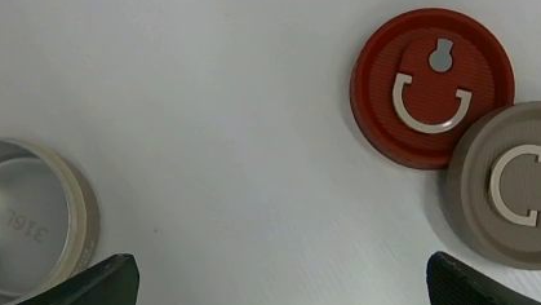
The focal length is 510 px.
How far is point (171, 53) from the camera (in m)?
0.381
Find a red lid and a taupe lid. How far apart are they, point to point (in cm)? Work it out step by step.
Red lid: pixel (431, 70), depth ≈ 36.1 cm
Taupe lid: pixel (532, 178), depth ≈ 34.0 cm
Difference across the image ≈ 10.0 cm
Depth difference = 36.1 − 34.0 = 2.1 cm
Distance = √(difference across the image² + depth difference²) = √(10.0² + 2.1²) = 10.2 cm
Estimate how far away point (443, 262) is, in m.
0.135
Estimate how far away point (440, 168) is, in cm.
36.1
